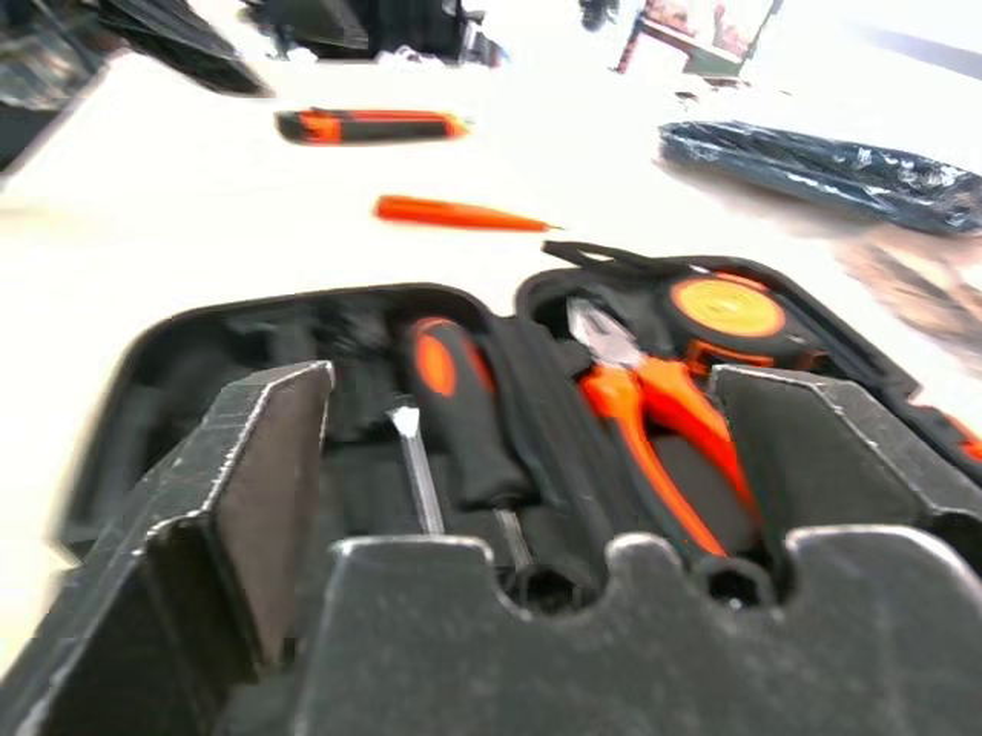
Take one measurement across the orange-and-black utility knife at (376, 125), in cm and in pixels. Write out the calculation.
Real size: about 14.5 cm
Opposite edges: (278, 125), (467, 125)
Apparent size = 467 - 278 = 189 px
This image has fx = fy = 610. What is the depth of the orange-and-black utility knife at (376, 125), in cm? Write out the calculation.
Distance from the camera = focal length * real size / apparent size = 610 * 14.5 / 189 = 46.8 cm
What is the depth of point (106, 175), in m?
0.380
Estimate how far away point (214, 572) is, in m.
0.064
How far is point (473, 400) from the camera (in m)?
0.216
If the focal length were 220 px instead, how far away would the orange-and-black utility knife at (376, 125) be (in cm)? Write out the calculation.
Distance from the camera = focal length * real size / apparent size = 220 * 14.5 / 189 = 16.9 cm
